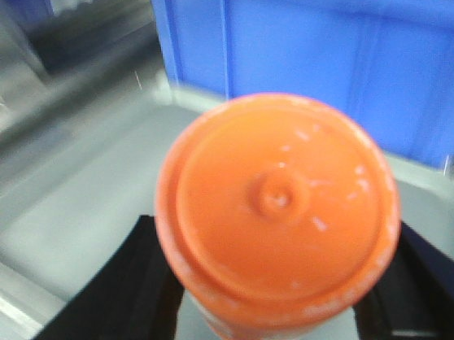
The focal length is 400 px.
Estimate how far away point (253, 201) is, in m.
0.083
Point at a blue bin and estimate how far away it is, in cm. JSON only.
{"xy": [341, 63], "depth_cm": 35.7}
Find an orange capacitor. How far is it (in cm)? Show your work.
Pixel: (276, 211)
Edge pixels: (209, 110), (343, 311)
Span in the image = √((343 − 209)² + (311 − 110)²) = 242 px
Real span ≈ 5.0 cm
Distance from the camera = focal length × real span ÷ span in the image = 400 × 5.0 ÷ 242 = 8.3 cm
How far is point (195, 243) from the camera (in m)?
0.077
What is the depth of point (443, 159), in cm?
37.3
